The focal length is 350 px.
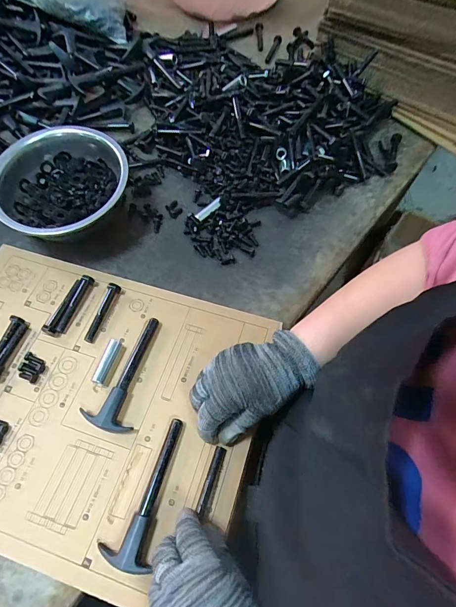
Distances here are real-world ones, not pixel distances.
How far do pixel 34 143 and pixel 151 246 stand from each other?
0.189 metres

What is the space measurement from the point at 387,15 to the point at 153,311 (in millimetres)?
548

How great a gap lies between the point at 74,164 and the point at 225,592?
53.9cm

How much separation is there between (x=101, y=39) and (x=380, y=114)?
535 mm

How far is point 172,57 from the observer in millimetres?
665

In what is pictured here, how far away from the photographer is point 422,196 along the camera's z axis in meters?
1.123

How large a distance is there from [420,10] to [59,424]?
27.74 inches

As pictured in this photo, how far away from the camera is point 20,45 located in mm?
645

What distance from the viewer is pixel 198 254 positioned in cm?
47.0

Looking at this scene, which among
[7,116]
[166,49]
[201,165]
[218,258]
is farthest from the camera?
[166,49]

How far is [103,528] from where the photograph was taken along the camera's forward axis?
0.959 ft

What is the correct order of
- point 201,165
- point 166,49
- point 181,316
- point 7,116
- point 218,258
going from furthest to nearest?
point 166,49 > point 7,116 > point 201,165 > point 218,258 > point 181,316

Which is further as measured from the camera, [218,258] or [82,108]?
[82,108]

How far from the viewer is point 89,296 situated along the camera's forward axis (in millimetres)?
419

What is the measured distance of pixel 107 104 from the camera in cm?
60.5

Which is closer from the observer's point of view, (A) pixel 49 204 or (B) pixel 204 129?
(A) pixel 49 204

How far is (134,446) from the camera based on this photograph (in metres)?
0.330

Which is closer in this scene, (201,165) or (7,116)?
(201,165)

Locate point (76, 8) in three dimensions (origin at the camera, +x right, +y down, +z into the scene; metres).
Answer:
(-0.277, -0.533, 0.658)

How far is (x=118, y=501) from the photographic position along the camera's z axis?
0.303m

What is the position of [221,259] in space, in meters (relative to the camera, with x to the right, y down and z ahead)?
(-0.009, -0.057, 0.465)

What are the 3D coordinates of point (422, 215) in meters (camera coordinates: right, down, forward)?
(0.639, -0.286, 1.200)

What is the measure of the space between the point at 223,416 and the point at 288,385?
6.4 cm
